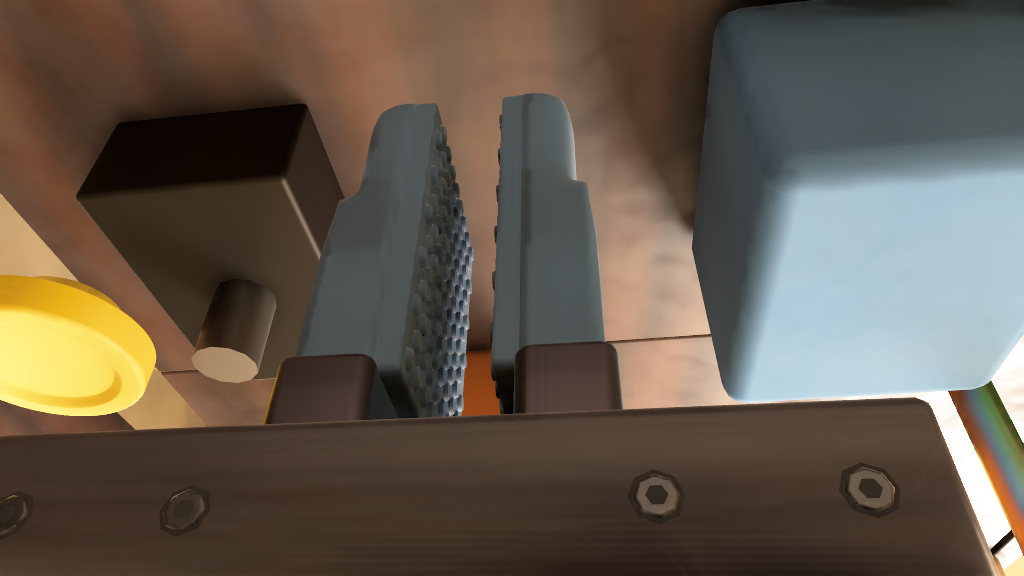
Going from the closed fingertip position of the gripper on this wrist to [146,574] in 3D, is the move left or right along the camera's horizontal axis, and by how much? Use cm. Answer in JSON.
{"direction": "left", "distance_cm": 2.7}

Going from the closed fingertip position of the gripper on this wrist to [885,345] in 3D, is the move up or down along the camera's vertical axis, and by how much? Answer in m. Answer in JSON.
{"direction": "down", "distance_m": 0.037}

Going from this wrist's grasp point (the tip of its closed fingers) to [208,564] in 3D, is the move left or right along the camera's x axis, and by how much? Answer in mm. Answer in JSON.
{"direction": "left", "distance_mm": 22}

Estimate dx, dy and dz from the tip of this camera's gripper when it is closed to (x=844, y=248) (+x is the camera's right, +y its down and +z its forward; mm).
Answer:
(92, 9, 57)

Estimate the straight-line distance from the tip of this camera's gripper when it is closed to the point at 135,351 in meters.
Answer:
0.093

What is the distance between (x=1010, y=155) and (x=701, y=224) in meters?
0.109

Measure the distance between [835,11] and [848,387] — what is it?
4.68 inches

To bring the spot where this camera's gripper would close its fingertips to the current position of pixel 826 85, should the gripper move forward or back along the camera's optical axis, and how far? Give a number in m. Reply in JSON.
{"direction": "forward", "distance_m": 0.056}

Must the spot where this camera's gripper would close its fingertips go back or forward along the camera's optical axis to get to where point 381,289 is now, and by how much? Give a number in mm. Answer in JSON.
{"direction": "back", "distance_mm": 40}

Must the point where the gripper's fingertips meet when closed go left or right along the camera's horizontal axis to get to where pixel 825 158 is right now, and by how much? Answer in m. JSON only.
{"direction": "right", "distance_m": 0.079}

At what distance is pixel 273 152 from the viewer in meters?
0.229

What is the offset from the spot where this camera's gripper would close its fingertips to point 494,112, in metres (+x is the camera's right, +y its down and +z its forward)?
(-0.001, -0.043, 0.120)

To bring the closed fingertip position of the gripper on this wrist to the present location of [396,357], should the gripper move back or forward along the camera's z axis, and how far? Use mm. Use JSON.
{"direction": "back", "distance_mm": 46}

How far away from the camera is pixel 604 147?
262 mm

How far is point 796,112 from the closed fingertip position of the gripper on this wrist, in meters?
0.095

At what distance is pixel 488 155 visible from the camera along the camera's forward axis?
0.868ft

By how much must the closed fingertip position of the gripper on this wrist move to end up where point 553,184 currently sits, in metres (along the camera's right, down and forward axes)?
(0.010, 0.004, -0.031)

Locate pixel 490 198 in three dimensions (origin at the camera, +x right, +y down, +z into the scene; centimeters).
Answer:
(-0.8, -3.5, 28.1)

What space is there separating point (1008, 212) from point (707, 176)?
9.1cm

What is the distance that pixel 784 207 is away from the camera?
0.579 feet
